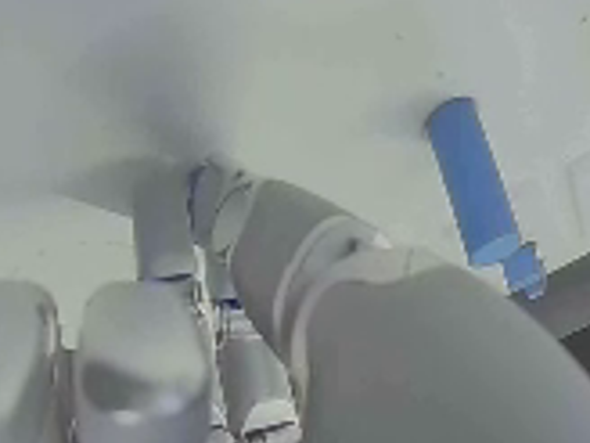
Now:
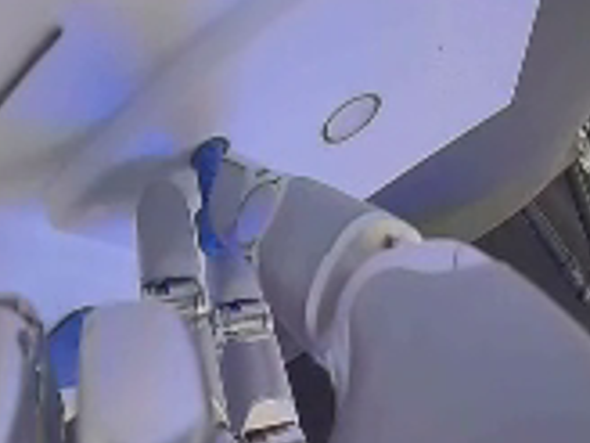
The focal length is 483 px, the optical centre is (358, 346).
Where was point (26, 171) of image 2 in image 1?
[584, 150]
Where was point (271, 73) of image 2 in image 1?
out of view
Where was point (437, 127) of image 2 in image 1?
out of view
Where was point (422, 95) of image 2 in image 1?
out of view
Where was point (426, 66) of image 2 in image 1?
out of view
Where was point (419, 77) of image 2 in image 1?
out of view
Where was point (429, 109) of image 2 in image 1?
out of view
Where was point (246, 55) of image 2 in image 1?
out of view
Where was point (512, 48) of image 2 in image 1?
out of view
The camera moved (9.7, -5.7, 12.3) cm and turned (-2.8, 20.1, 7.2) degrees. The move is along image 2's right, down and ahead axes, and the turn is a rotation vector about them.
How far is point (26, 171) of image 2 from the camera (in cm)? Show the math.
In image 1: (584, 150)
Lens distortion: too large to triangulate
Depth by eye ≈ 9.5 cm
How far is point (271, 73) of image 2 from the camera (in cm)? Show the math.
In image 1: out of view, so can't triangulate
Depth by eye ≈ 11.6 cm
